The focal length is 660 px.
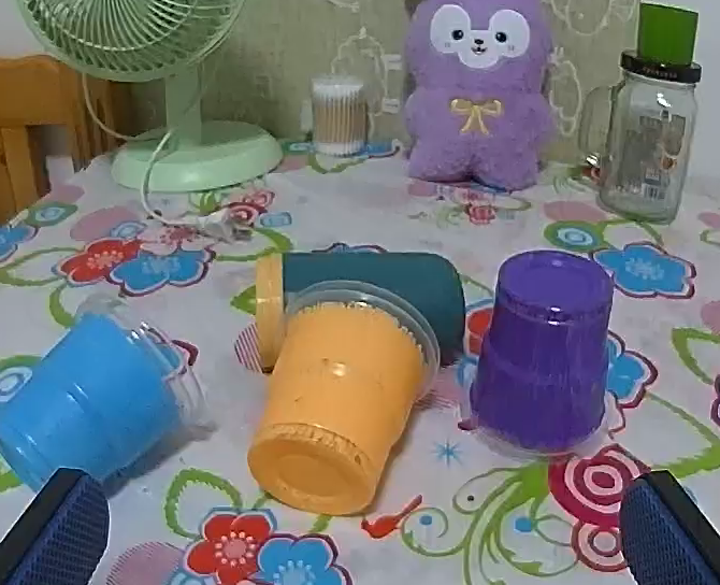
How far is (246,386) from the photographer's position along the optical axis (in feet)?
1.134

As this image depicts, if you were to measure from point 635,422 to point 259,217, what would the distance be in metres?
0.339

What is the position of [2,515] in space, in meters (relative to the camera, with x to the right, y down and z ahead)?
(-0.162, 0.101, 0.257)

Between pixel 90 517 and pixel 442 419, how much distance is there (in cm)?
23.7

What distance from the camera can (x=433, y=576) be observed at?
0.242 m

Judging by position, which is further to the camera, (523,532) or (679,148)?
(679,148)

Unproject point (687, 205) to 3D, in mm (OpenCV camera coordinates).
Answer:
(317, -84, 583)

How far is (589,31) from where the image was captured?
60.6 cm

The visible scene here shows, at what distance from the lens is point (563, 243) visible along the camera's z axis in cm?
50.2

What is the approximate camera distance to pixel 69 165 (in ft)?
2.579

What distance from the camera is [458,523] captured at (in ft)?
0.872

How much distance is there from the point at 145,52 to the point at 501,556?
1.510ft

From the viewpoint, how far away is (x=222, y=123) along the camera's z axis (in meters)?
0.703

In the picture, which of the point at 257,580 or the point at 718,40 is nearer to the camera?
the point at 257,580

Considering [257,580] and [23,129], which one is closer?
[257,580]

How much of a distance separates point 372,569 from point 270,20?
23.09 inches

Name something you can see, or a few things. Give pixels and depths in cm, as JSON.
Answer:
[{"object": "blue cup", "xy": [94, 405], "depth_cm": 25.5}, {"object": "orange cup", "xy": [341, 405], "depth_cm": 25.3}, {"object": "purple cup", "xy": [546, 352], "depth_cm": 27.5}]

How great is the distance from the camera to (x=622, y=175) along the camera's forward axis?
52.9cm
